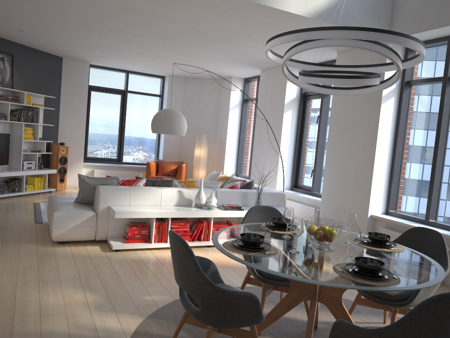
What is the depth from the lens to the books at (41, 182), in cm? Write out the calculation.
Edge pixels: (40, 175), (40, 189)
Real size parallel to the image plane ≈ 29.0 cm
Size in the image = 189 - 175 = 14 px
Focal length ≈ 390 px
Depth = focal length * real size / size in the image = 390 * 29.0 / 14 = 807.9 cm
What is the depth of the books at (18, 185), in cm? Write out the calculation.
Edge pixels: (17, 178), (17, 192)
Real size parallel to the image plane ≈ 27.6 cm
Size in the image = 192 - 178 = 14 px
Depth = focal length * real size / size in the image = 390 * 27.6 / 14 = 768.9 cm
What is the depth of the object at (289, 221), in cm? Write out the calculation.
Edge pixels: (288, 207), (287, 239)
Real size parallel to the image plane ≈ 23.9 cm
Size in the image = sqrt((288 - 287)^2 + (239 - 207)^2) = 32 px
Depth = focal length * real size / size in the image = 390 * 23.9 / 32 = 291.3 cm
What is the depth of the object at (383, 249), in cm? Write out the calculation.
Edge pixels: (356, 244), (404, 249)
Real size parallel to the image plane ≈ 36.4 cm
Size in the image = sqrt((404 - 356)^2 + (249 - 244)^2) = 48 px
Depth = focal length * real size / size in the image = 390 * 36.4 / 48 = 295.8 cm
